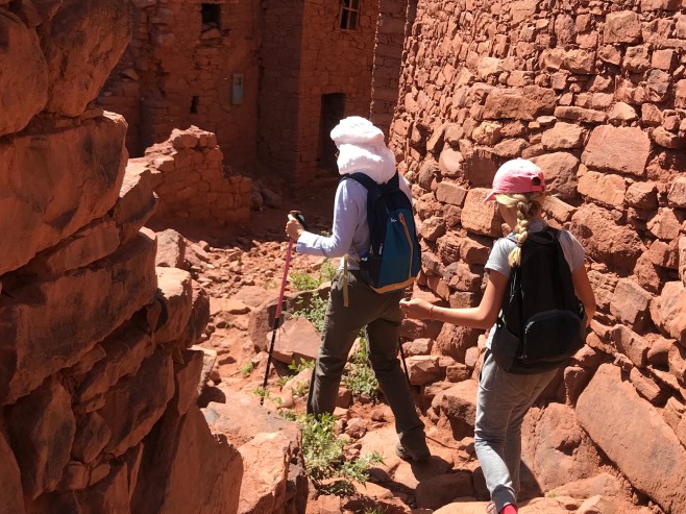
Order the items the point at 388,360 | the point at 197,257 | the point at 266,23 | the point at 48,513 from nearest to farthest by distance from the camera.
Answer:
the point at 48,513 → the point at 388,360 → the point at 197,257 → the point at 266,23

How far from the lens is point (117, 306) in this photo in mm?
2332

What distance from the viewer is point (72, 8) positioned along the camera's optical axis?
2.04 metres

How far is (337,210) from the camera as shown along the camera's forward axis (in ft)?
14.9

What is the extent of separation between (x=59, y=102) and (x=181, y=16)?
39.1 ft

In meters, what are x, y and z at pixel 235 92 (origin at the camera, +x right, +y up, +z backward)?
(-1.69, 2.58, -14.48)

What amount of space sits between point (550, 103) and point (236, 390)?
2.75 m

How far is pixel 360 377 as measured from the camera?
5980 millimetres

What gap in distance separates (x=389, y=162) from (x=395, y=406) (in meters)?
1.34

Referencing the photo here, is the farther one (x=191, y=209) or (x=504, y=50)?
(x=191, y=209)

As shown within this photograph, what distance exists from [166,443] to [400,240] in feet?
7.00

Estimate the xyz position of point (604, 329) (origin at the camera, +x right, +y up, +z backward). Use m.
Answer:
(1.39, -0.39, -4.90)

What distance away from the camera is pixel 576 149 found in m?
5.22

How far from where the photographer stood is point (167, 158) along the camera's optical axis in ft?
35.0

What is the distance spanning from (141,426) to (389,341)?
263cm

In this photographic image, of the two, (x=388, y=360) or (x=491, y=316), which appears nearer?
(x=491, y=316)

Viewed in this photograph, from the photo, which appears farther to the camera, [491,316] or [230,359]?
[230,359]

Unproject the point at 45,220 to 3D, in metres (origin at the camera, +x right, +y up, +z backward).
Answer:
(-0.64, 0.08, -2.00)

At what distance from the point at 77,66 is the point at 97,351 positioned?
0.68 metres

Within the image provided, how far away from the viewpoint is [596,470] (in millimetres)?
4747

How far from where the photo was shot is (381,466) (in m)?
5.12

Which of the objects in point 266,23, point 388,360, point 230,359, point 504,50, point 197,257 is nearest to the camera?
point 388,360

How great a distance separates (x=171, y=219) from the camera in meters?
11.0
